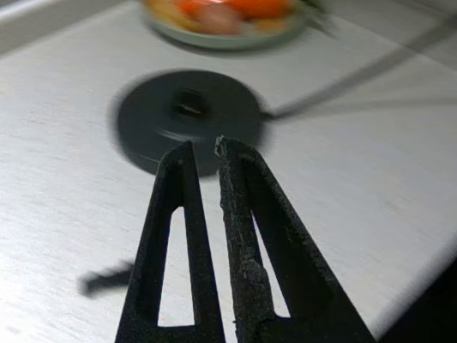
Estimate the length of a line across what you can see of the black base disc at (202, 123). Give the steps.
Real size ≈ 13.6 cm
Endpoints: (113, 116), (264, 128)
Size in pixels = √((264 - 113)² + (128 - 116)²) = 151 px
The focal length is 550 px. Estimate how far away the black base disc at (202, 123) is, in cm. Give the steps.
Distance from the camera = focal length · real size / size in pixels = 550 · 13.6 / 151 = 49.5 cm
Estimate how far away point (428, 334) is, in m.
0.360
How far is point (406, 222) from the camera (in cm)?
43.1
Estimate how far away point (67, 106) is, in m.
0.535
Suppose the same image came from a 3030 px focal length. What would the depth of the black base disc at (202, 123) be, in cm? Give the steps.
Distance from the camera = focal length · real size / size in pixels = 3030 · 13.6 / 151 = 272.9 cm
